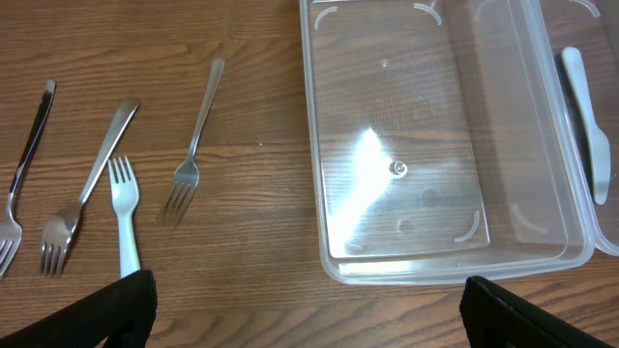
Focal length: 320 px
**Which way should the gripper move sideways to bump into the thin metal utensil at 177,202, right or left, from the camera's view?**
left

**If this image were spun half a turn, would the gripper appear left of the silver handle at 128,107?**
yes

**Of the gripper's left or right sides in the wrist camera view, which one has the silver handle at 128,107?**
left

